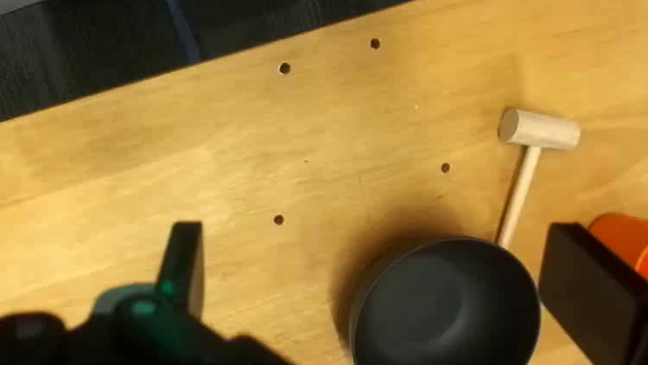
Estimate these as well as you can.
In this image, the depth of the spot at pixel (x=643, y=286) is roughly 134 mm.
Comparing how far the spot at pixel (x=39, y=93) and the spot at pixel (x=275, y=176) are from the camera, the nearer is the spot at pixel (x=275, y=176).
The nearer to the camera, of the spot at pixel (x=619, y=28) and the spot at pixel (x=321, y=9), is the spot at pixel (x=619, y=28).
Comparing the spot at pixel (x=115, y=68) and the spot at pixel (x=615, y=217), the more distant object is the spot at pixel (x=115, y=68).
